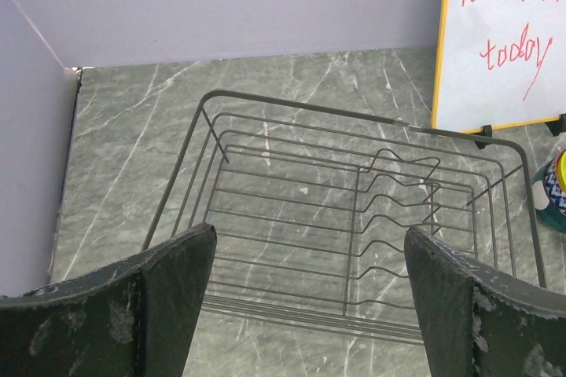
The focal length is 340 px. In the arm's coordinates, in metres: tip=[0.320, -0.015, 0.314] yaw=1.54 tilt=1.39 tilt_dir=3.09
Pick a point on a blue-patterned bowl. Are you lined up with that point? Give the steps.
Blue-patterned bowl: at (559, 206)
Spot straight below the gripper: (295, 322)
Offset right in the picture ~ 0.337 m
Offset up in the picture ~ 0.140 m
Picture right, in the arm's axes = (cos(yaw), sin(yaw)) = (cos(1.54), sin(1.54)) = (0.031, 1.000)
Picture up, in the arm's axes = (-sin(yaw), cos(yaw)) = (-1.000, 0.031)
Move = offset right * picture right + offset up * picture up = 0.337 * (0.031, 1.000) + 0.140 * (-1.000, 0.031) = (-0.130, 0.341) m
New position = tip + move = (0.320, -0.015) + (-0.130, 0.341) = (0.190, 0.326) m
Distance to move = sqrt((-0.130)**2 + 0.341**2) = 0.365 m
Lined up (within 0.02 m)? 0.365 >= 0.02, so no
